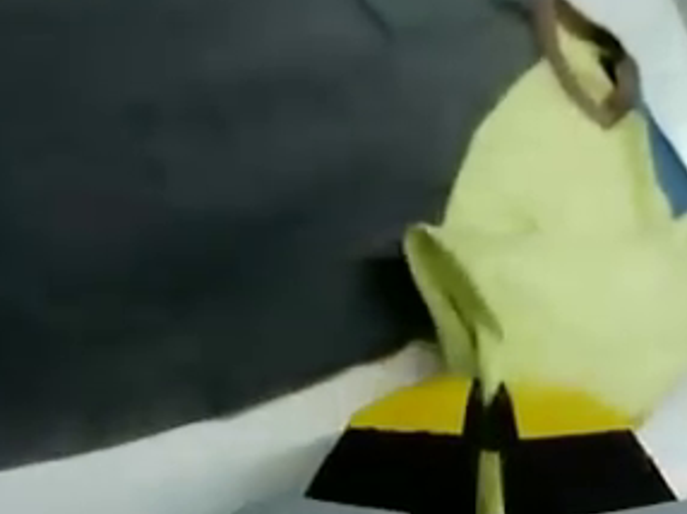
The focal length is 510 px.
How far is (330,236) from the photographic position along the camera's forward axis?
138mm

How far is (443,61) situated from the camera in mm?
182

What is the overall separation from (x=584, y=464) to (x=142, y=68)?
125mm

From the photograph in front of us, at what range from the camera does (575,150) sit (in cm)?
24.8

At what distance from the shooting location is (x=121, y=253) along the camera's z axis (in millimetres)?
103

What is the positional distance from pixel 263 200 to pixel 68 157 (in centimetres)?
5.0

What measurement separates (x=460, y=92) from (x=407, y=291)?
8.4cm

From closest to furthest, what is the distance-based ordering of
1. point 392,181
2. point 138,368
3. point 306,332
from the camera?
point 138,368
point 306,332
point 392,181

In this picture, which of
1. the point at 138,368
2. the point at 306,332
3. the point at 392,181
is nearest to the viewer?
the point at 138,368

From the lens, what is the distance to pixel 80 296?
0.096 m

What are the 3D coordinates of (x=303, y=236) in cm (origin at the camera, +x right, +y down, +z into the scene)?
(-1.0, -0.5, 13.3)

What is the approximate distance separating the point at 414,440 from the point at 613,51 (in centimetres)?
33.5

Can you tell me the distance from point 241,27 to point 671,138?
0.445 meters

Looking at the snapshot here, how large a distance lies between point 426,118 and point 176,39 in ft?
0.297

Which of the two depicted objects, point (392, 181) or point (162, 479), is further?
point (392, 181)

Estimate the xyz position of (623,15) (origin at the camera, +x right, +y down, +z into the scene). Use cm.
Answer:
(27.5, -24.1, 41.3)

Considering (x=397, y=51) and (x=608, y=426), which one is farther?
(x=397, y=51)

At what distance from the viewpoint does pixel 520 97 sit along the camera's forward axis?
0.221 meters

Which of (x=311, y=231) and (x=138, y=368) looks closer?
(x=138, y=368)

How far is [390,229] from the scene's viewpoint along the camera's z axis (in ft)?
0.500

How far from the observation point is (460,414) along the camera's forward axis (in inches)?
3.85

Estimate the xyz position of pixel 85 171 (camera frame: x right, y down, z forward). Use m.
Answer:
(-0.058, -0.015, 0.101)

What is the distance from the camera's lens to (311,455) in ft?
0.414
